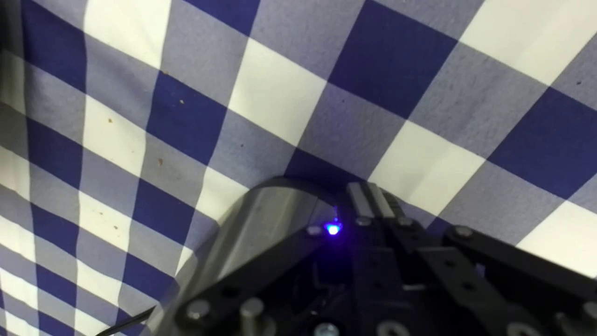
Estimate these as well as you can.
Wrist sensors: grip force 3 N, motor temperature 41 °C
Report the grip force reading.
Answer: 3 N
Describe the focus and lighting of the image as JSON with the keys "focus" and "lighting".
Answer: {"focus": "slightly soft, especially on the gripper", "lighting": "cloth fairly well lit, gripper in shadow"}
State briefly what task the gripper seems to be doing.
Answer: Possibly grasping or placing a shiny metallic cylindrical object
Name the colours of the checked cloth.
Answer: Dark blue, white and grey
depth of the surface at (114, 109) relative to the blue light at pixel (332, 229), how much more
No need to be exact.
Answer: 89 mm
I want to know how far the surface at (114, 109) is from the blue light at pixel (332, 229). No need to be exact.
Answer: 165 mm
